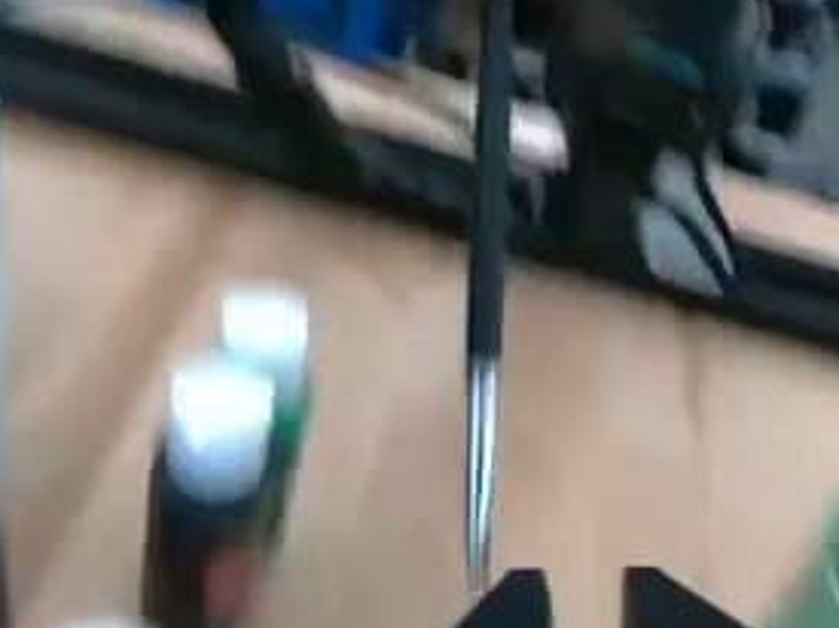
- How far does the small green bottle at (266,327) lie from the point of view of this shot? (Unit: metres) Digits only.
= 0.276
